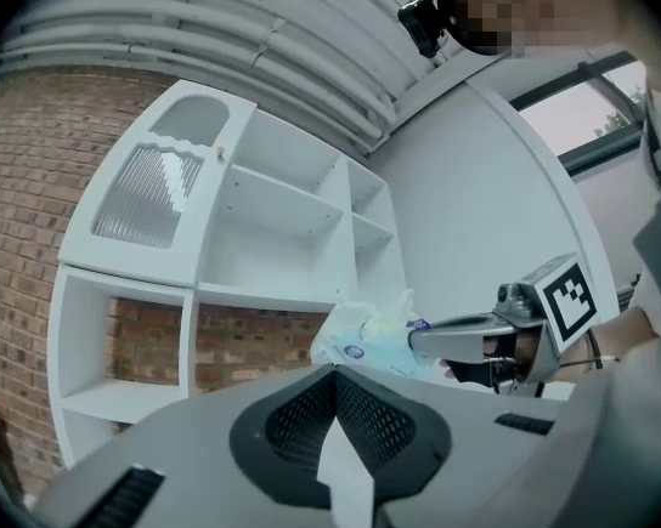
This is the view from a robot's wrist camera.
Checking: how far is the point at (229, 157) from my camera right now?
0.401 m

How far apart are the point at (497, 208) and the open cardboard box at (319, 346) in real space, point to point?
I can't find the open cardboard box in this picture.

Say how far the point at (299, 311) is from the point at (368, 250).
0.441 m

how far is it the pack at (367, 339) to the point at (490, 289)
0.864 m

